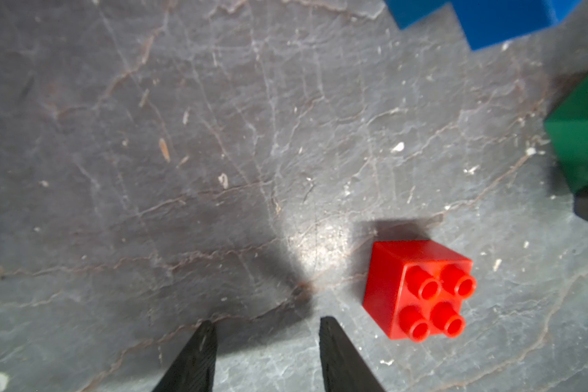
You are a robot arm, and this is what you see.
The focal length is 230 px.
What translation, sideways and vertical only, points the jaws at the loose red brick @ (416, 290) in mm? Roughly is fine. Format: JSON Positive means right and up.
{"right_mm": 55, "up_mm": 22}
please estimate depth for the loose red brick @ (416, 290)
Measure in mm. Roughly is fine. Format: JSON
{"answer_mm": 85}
